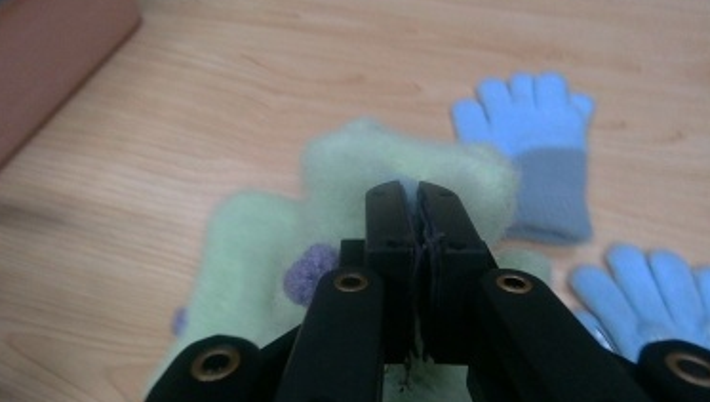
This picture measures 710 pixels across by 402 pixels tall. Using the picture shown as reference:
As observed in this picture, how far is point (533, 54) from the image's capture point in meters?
0.301

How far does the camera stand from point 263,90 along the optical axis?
0.972 feet

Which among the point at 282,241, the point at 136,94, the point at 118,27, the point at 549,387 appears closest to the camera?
the point at 549,387

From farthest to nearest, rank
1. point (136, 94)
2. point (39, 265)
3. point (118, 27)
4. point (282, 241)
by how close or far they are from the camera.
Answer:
point (118, 27), point (136, 94), point (39, 265), point (282, 241)

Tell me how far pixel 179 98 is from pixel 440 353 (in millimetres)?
280

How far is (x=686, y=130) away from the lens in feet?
0.832

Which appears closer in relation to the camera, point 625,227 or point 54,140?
point 625,227

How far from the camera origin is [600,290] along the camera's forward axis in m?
0.195

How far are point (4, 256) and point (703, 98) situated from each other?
440 mm

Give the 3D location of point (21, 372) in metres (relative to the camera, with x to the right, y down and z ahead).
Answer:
(-0.158, 0.081, 0.200)

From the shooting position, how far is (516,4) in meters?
0.336

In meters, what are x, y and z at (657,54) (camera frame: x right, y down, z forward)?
(0.221, -0.107, 0.293)

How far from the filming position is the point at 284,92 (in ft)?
0.963

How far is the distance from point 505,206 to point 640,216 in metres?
0.166

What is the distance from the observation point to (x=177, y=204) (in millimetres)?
247

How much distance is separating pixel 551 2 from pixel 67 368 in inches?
16.05

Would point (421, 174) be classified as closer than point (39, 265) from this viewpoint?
Yes

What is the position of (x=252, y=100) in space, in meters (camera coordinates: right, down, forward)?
(-0.072, -0.071, 0.291)

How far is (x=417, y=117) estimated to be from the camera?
0.273m

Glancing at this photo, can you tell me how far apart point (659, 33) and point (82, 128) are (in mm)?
425

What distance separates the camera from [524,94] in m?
0.267

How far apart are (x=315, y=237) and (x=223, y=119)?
194 mm

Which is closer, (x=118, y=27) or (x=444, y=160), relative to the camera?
(x=444, y=160)
